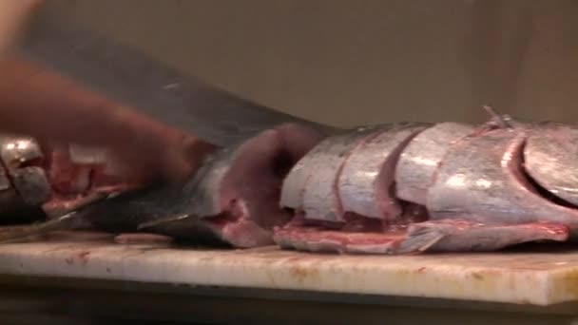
Query: Tell me the distance from the viewpoint to the sliced fish at pixel x=375, y=173.
Result: It's 1.97 m away.
Query: Is it the case that point x=151, y=101 lies farther from the camera than the cut fish belly at pixel x=420, y=237?
Result: Yes.
Query: I want to know how far point x=530, y=28 is from the camera.
Result: Roughly 2.54 m from the viewpoint.
Query: How far does the camera sit from point x=371, y=266?
Result: Maybe 1.77 m.
Query: Report the depth value at point x=212, y=184.
Result: I'd estimate 2.15 m.
Query: Measure the cut fish belly at pixel x=420, y=237 to the sliced fish at pixel x=375, y=173, straight line.
Result: They're about 0.14 m apart.
